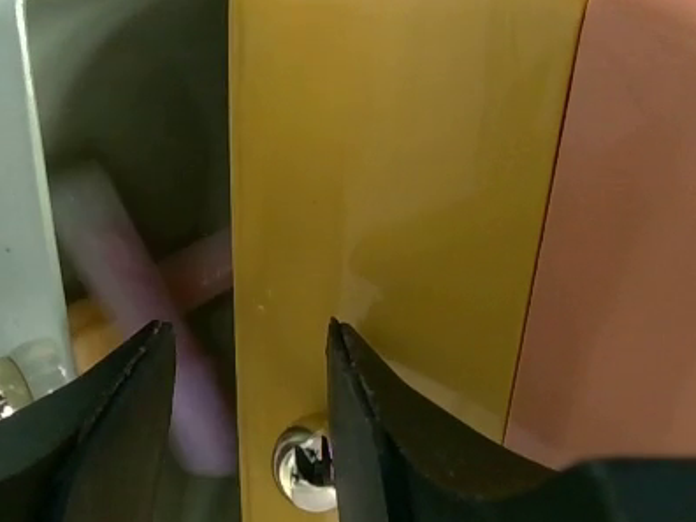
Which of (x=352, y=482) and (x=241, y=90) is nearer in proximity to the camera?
(x=352, y=482)

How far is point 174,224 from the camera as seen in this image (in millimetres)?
248

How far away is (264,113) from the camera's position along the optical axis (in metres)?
0.150

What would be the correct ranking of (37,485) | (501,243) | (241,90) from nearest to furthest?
(37,485), (501,243), (241,90)

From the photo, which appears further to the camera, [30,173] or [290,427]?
[290,427]

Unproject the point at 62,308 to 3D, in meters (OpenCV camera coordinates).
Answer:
(-0.064, 0.011, 0.149)

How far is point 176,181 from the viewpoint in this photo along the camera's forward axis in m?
0.241

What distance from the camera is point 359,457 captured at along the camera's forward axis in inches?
3.81

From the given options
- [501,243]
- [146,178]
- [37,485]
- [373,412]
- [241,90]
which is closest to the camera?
[37,485]

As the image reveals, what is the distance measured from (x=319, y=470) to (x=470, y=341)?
53 mm

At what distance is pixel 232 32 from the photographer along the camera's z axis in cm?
15.1

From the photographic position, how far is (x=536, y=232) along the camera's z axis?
11.7 centimetres

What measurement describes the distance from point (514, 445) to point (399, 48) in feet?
0.249

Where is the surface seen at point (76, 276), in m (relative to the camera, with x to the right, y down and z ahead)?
(-0.090, 0.005, 0.221)

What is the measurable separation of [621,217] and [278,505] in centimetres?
12.4

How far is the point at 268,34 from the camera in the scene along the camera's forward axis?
0.470 ft

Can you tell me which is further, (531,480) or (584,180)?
(584,180)

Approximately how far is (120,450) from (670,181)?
0.088m

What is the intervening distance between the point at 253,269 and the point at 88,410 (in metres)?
0.078

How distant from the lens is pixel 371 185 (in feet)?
0.447

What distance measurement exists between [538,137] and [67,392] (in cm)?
8.3

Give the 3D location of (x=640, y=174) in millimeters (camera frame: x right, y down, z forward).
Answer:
(42, -13, 105)

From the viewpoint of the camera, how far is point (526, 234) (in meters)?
0.118
